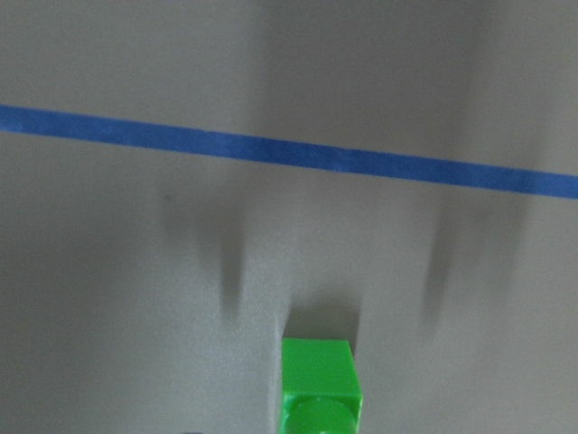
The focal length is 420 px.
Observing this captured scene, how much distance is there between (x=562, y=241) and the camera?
0.188m

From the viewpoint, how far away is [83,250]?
182mm

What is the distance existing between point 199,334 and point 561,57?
19.4 centimetres

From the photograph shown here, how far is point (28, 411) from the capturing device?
0.666ft

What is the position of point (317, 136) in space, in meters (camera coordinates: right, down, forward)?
(0.011, -0.032, 0.172)

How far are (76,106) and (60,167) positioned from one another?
26 mm

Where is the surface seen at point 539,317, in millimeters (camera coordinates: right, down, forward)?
(118, 48, 198)

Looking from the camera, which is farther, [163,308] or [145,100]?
[163,308]

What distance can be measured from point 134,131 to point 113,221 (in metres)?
0.040

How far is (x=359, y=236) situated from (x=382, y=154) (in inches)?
1.46

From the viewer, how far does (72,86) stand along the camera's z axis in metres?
0.164

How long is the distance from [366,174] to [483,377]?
12.0 cm

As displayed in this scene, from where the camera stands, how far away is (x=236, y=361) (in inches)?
7.84

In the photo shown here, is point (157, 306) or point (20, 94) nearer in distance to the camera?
point (20, 94)

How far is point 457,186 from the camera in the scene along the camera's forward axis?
18.0 cm

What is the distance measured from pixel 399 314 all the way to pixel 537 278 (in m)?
0.065

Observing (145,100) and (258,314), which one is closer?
(145,100)

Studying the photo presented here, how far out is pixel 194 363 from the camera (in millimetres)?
199

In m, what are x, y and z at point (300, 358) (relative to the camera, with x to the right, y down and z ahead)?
(0.004, 0.062, 0.182)

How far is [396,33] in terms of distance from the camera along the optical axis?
0.531 feet

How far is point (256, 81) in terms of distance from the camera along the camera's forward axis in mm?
166
